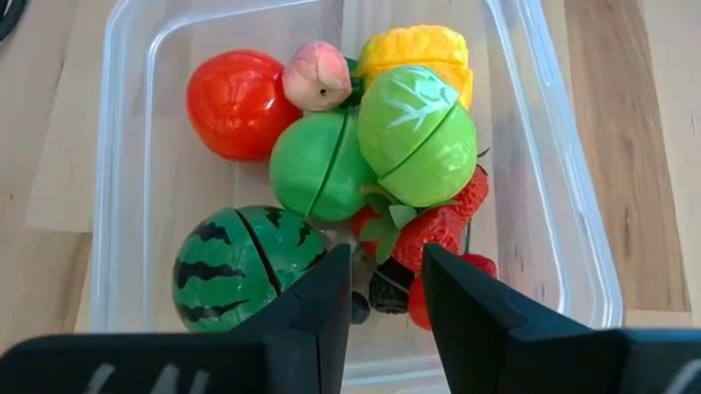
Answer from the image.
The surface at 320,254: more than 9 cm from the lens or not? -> Yes.
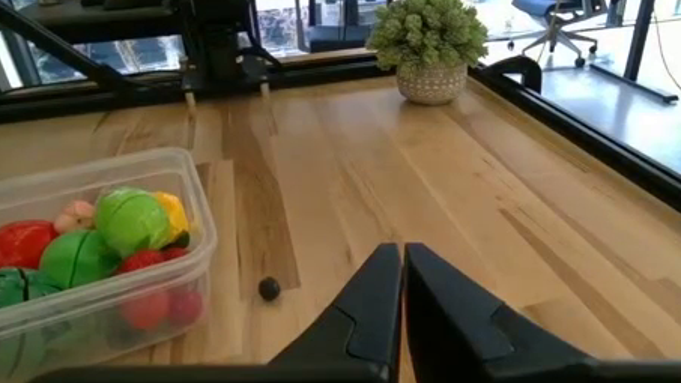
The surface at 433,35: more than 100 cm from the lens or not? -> No.
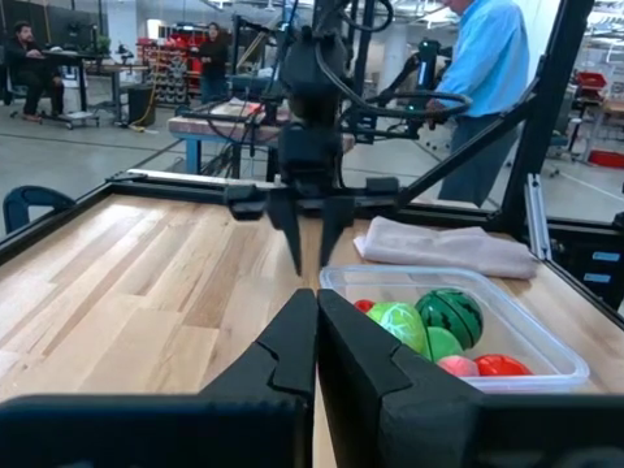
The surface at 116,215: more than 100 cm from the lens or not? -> No.
